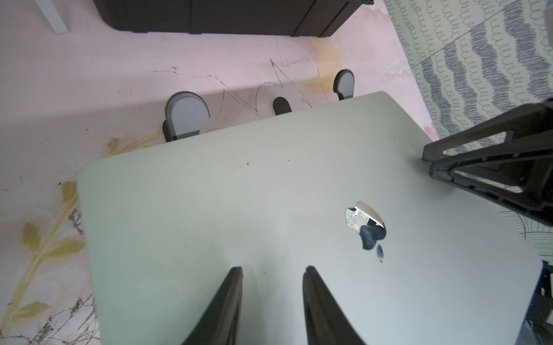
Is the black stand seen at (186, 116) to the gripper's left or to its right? Left, as far as I can tell.
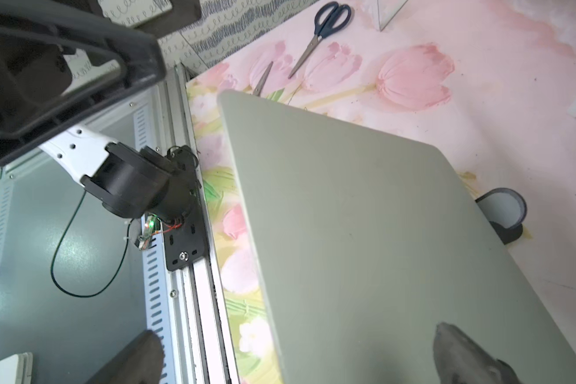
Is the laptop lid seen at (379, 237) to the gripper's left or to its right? Right, as far as I can tell.
